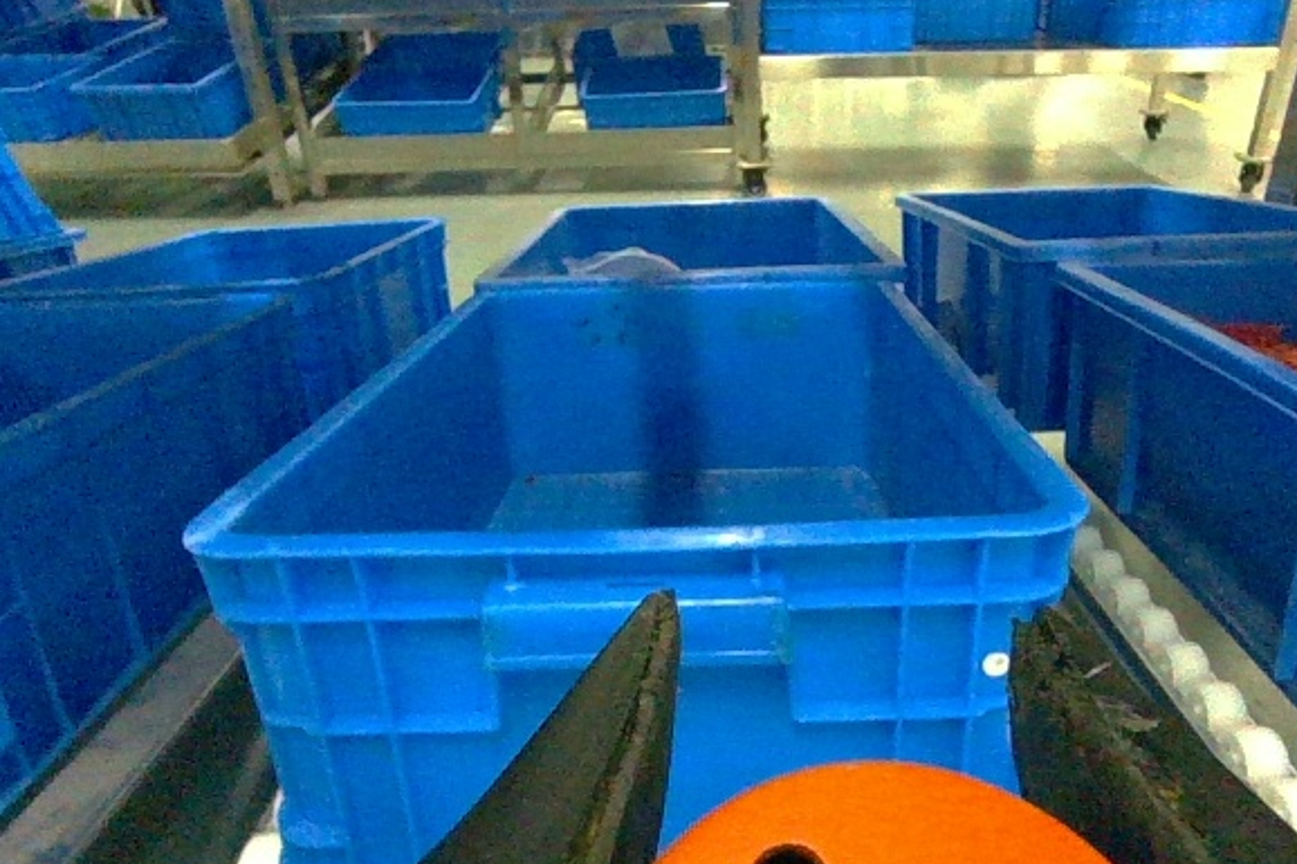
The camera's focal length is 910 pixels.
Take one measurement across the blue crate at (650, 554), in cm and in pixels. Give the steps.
True span ≈ 30.8 cm
Opposite edges: (234, 629), (1067, 480)
Apparent span = √((1067 − 234)² + (629 − 480)²) = 846 px
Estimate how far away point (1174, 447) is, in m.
0.574
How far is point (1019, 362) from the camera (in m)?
0.789
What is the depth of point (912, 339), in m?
0.575
